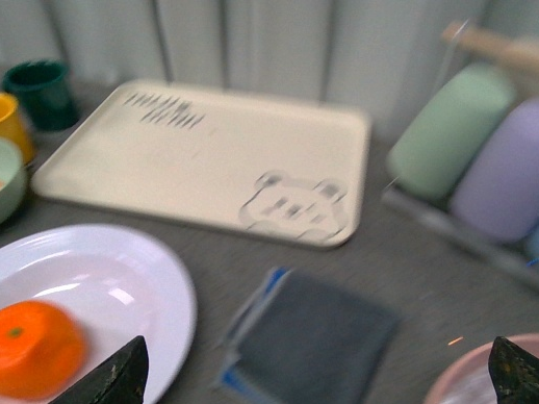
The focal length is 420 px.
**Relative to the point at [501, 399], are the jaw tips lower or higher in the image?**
Higher

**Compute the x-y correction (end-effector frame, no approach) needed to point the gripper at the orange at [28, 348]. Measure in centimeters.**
Left 18.3 centimetres, down 13.1 centimetres

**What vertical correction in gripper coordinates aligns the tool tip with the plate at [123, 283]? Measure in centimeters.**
Down 14.8 centimetres

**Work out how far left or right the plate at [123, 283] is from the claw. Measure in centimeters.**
Left 15.4 centimetres

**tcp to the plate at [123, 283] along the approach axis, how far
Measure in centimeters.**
24.7 centimetres

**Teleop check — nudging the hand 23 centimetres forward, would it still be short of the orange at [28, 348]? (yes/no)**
No

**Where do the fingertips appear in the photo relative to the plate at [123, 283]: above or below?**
Below

